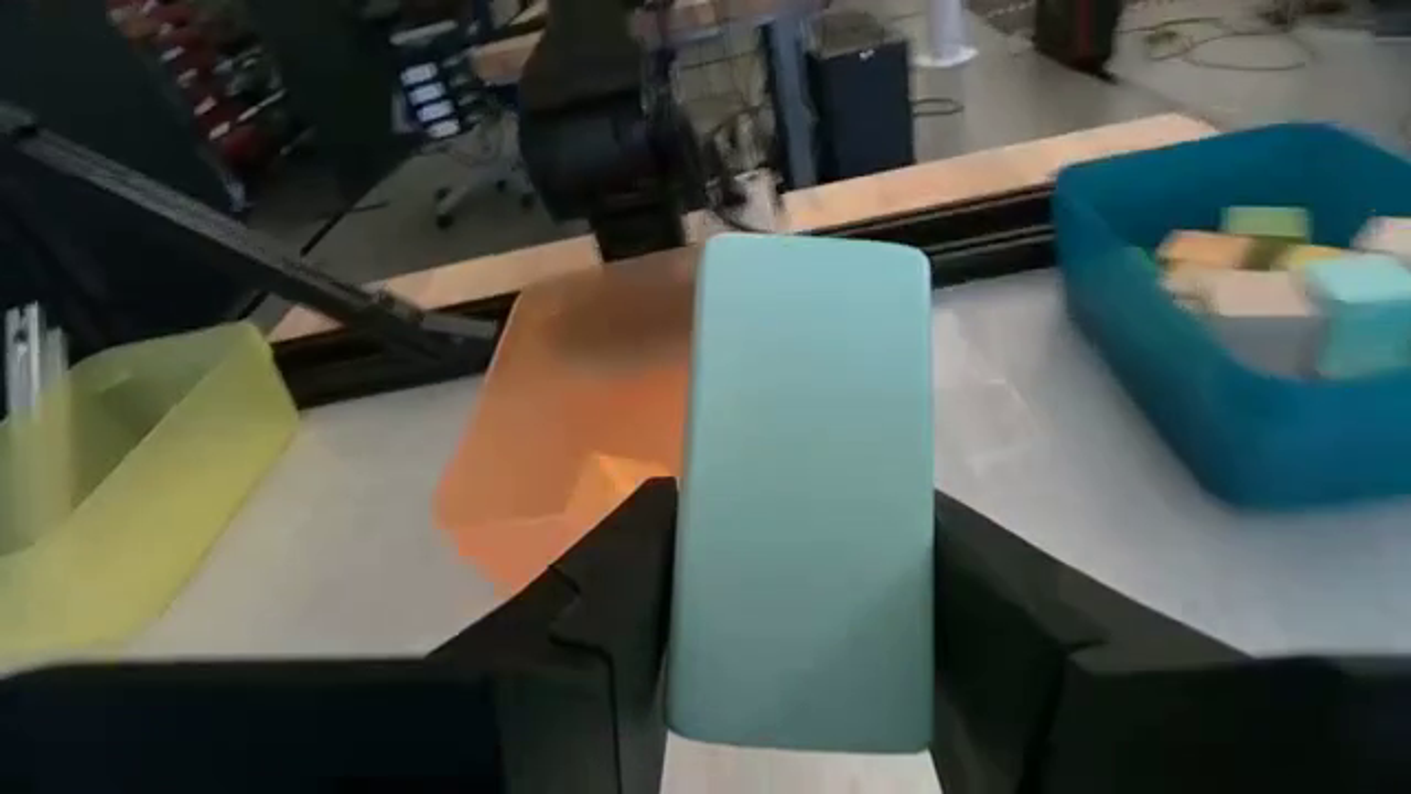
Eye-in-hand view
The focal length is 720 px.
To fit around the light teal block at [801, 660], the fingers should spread 0.030 metres.
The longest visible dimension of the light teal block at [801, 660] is 0.062 metres.
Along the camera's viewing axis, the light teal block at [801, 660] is 0.081 metres out.
